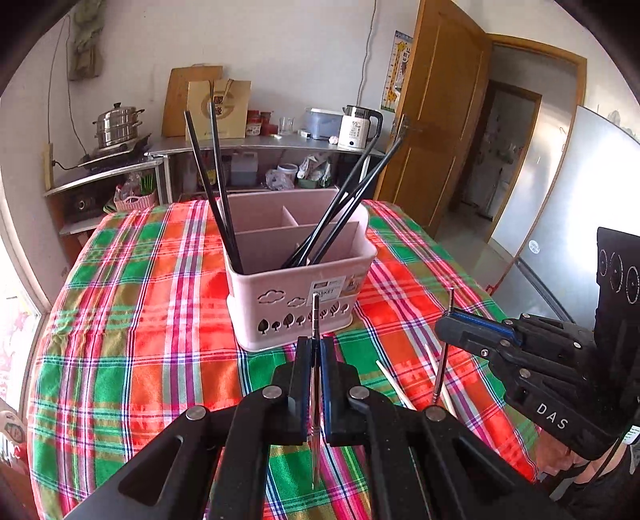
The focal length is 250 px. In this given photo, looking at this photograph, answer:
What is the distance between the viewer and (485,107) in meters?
1.948

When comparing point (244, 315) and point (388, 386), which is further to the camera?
point (388, 386)

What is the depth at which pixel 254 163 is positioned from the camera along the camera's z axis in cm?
128.8

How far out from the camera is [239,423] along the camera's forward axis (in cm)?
6.3

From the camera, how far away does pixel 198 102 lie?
836 mm

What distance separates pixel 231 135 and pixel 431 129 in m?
1.157

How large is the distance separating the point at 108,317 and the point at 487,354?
1.299 feet

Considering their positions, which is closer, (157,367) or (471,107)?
(157,367)

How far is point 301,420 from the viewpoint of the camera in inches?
2.81

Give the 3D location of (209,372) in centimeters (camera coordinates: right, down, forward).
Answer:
(-11.2, 9.6, 22.7)

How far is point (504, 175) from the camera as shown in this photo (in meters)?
2.748

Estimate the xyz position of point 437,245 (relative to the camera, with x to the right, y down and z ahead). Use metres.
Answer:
(0.283, -0.081, 0.524)

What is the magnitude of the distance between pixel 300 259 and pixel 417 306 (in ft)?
0.700

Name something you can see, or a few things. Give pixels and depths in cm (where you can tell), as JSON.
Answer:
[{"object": "brown paper bag", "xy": [218, 108]}, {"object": "plaid cloth", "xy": [132, 340], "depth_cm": 22.5}, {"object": "white kettle", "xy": [358, 128], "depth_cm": 103.9}, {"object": "steel chopstick", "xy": [315, 316], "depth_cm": 14.3}, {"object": "steel steamer pot", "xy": [118, 126]}]

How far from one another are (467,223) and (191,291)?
3362 millimetres

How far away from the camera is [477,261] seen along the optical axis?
202.4 centimetres

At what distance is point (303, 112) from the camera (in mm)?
1273
